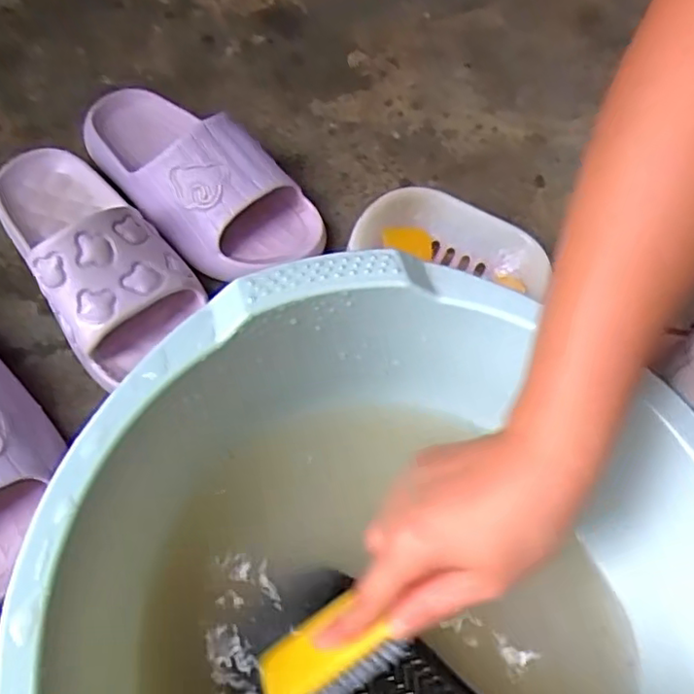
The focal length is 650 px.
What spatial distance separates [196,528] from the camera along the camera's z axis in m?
0.402

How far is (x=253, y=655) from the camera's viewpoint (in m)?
0.366

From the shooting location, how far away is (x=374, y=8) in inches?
35.02

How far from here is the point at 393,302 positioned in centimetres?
36.8

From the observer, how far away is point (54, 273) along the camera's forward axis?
17.94 inches

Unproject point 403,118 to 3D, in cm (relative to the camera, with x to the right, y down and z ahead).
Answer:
(5.7, -23.1, 65.2)

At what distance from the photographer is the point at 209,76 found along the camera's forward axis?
662mm

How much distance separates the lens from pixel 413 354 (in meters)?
0.409

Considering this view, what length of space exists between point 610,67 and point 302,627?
626 mm

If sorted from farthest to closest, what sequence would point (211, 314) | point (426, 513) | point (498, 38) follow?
1. point (498, 38)
2. point (211, 314)
3. point (426, 513)

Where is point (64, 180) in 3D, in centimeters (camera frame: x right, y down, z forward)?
(-24.2, -14.3, 55.5)

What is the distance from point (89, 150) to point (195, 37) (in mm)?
201

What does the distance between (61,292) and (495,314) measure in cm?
30.3

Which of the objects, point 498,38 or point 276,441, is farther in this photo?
point 498,38

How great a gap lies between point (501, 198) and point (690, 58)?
35.1 centimetres

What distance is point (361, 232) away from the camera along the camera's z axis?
52.1 centimetres

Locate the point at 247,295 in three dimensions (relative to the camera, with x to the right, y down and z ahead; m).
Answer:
(-0.054, -0.027, 0.348)

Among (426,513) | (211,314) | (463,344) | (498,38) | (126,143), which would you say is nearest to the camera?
(426,513)

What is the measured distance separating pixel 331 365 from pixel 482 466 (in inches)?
5.40

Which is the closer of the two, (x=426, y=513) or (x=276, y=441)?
(x=426, y=513)

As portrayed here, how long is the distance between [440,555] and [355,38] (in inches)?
22.84

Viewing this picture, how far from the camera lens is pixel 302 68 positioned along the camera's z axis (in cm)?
67.7

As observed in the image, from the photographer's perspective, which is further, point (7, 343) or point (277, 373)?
point (7, 343)
